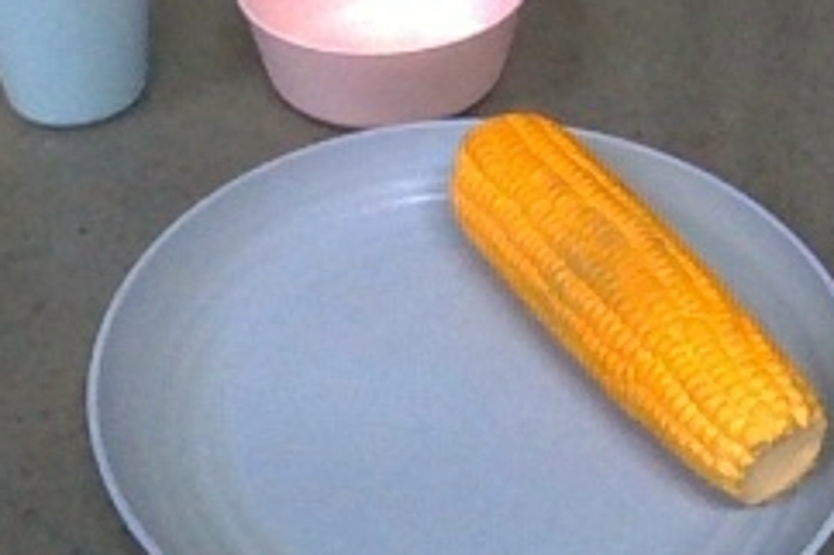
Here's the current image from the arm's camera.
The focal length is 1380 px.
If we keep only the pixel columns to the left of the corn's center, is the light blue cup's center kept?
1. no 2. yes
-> 2.
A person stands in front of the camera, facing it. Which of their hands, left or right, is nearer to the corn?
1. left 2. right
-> 1.
